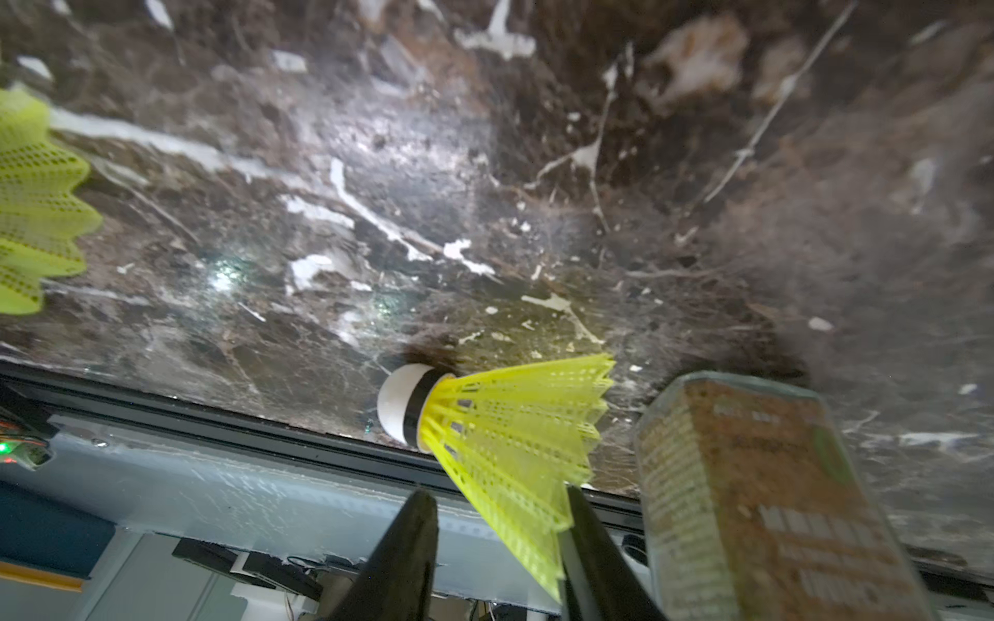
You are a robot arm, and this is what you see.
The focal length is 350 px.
The lateral move that lines the hand up with the shuttlecock at (488,419) is 0.3cm left.
The image puts the shuttlecock at (488,419) at a depth of 11.3cm.
